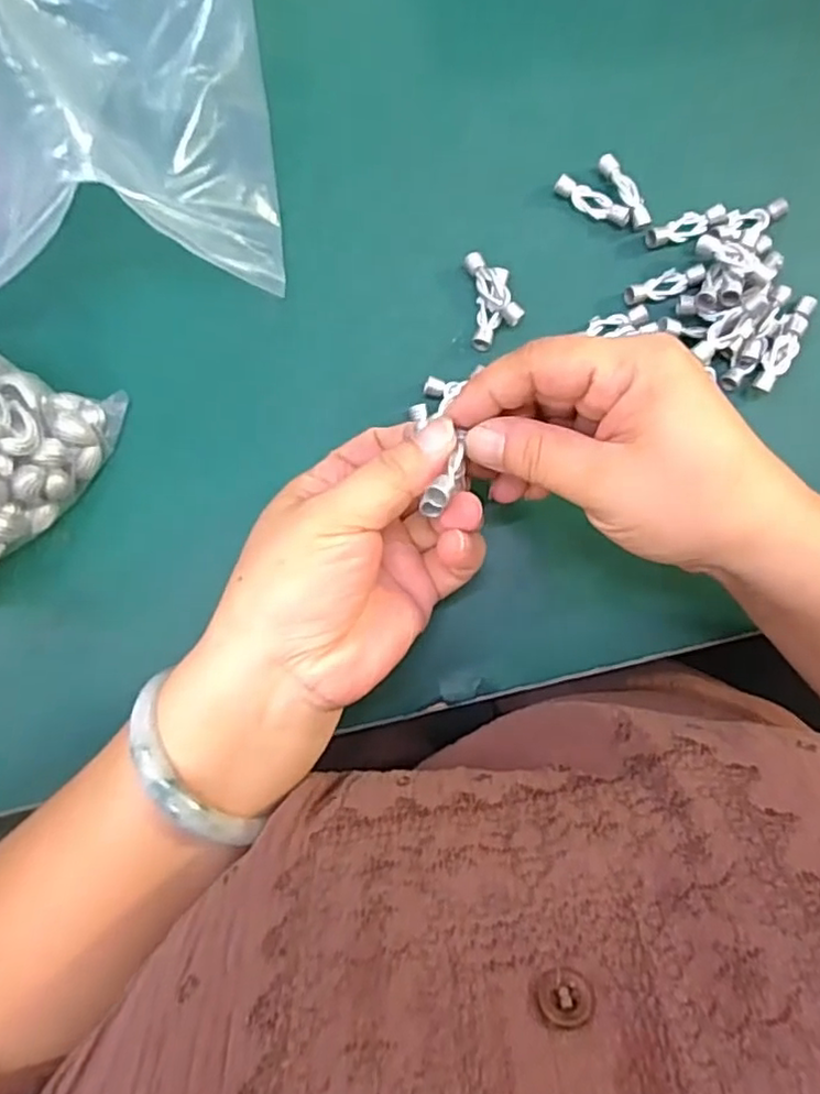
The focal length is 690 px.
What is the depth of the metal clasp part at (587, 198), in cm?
32.1
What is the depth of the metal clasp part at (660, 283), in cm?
31.6
